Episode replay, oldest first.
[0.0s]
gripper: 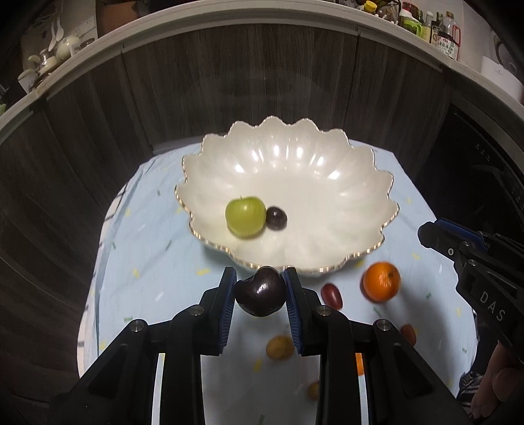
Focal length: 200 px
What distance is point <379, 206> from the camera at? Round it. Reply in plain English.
23 cm or so.
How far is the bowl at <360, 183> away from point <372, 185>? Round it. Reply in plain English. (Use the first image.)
I'd say 2 cm.
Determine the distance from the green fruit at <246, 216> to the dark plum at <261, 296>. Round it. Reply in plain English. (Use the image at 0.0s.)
It's about 13 cm.
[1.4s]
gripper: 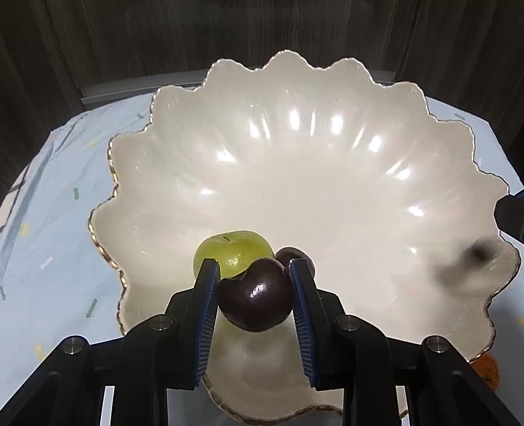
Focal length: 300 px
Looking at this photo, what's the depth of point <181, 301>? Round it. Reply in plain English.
9 cm.
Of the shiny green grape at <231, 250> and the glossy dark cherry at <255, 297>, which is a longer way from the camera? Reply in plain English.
The shiny green grape is more distant.
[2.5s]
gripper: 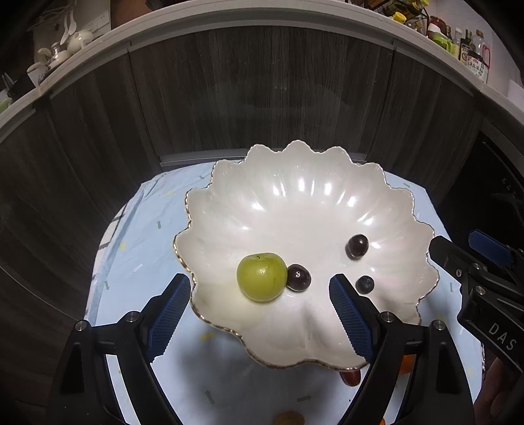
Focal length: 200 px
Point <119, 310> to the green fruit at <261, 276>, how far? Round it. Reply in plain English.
They're about 18 cm apart.
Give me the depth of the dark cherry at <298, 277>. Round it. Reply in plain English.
Approximately 19 cm.
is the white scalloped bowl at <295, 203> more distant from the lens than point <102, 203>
no
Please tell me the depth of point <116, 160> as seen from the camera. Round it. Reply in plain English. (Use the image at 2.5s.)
About 48 cm from the camera.
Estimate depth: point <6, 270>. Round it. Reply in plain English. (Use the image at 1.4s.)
Looks like 18 cm.
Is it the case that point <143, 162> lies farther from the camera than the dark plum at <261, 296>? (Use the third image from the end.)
yes
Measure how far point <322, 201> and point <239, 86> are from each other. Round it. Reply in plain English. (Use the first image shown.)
I get 36 cm.
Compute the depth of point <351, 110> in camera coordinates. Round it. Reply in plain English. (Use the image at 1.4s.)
Maybe 25 cm.
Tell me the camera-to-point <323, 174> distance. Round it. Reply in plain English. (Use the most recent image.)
About 28 cm from the camera.
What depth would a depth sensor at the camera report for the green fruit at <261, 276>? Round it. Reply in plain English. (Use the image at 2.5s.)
I'd estimate 17 cm.
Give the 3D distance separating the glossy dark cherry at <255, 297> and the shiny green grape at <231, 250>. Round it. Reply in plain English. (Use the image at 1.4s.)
Estimated: 6 cm.
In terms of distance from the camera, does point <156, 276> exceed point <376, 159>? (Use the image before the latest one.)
no
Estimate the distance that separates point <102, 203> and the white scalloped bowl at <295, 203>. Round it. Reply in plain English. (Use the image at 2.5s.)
Just about 74 cm.
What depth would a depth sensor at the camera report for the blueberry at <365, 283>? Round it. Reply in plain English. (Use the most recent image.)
Roughly 19 cm from the viewpoint.
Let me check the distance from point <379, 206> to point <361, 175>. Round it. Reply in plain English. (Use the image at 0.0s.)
7 cm
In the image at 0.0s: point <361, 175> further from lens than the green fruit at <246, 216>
yes
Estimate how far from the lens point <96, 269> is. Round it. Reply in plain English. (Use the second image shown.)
Maybe 20 cm.
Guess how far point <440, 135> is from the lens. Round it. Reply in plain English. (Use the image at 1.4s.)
Around 22 cm.
